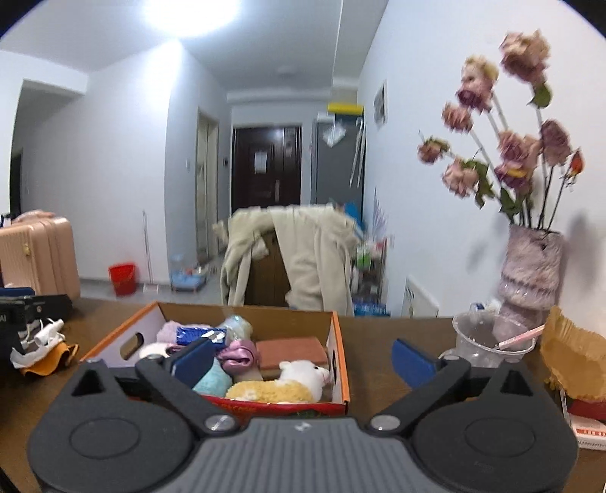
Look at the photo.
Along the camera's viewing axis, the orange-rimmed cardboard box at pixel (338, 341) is 0.365 m out.
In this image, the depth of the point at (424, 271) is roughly 1.205 m.
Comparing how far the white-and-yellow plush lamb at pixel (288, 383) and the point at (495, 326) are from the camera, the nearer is the white-and-yellow plush lamb at pixel (288, 383).
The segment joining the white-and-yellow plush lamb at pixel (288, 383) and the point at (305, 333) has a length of 0.171 m.
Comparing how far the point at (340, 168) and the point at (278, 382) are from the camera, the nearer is the point at (278, 382).
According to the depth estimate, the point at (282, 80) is 3.414 m from the camera.
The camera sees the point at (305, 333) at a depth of 0.468 m.
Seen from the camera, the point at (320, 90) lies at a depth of 3.740 m.
